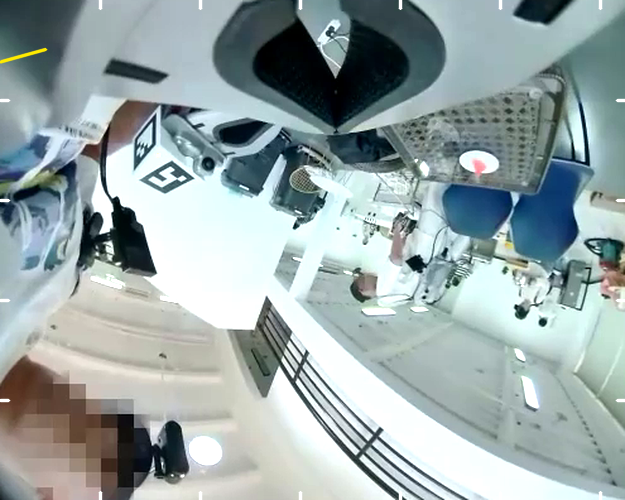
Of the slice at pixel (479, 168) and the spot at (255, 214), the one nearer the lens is the slice at pixel (479, 168).
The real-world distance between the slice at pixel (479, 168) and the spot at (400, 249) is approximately 77cm.
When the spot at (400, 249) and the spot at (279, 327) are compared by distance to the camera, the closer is the spot at (400, 249).
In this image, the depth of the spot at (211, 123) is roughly 17cm.
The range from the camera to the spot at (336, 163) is 282cm.
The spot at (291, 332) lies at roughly 338cm from the camera.
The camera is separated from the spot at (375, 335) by 324cm.
